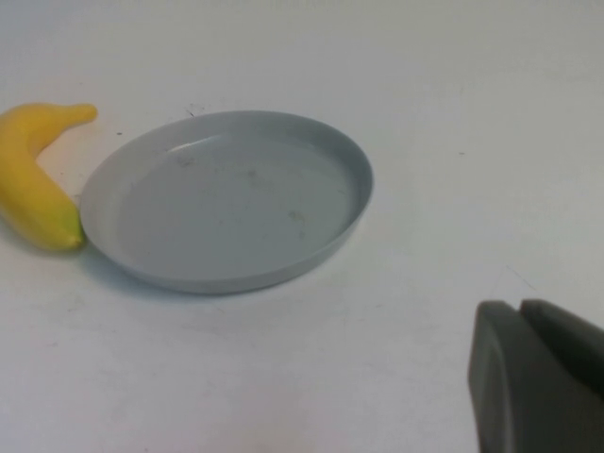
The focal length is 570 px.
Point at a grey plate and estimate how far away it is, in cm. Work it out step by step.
Pixel: (226, 203)
Endpoints: (83, 226), (372, 178)
Span in pixels = √((372 − 83)² + (226 − 178)²) = 293 px
True span ≈ 19.3 cm
Distance from the camera = focal length × true span / span in pixels = 570 × 19.3 / 293 = 37.5 cm
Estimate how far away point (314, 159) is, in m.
0.434
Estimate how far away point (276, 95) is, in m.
0.524
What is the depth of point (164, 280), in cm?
32.8
